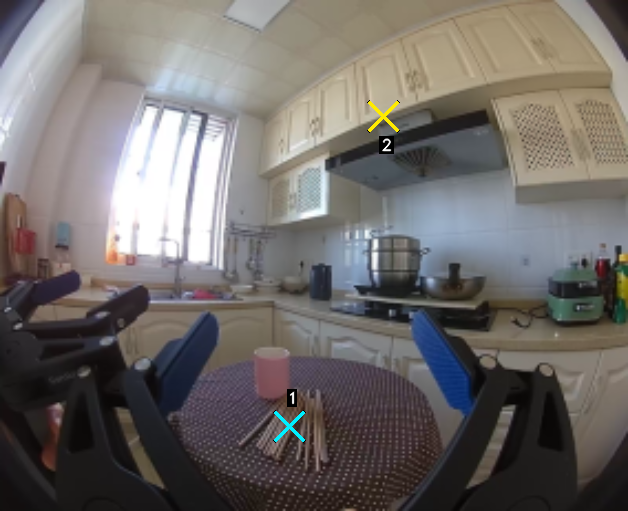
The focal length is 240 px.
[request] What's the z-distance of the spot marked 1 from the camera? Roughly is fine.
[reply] Roughly 14 inches from the viewpoint.
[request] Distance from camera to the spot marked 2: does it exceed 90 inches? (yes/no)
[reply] No
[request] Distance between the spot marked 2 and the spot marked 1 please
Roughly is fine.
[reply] About 50 inches apart.
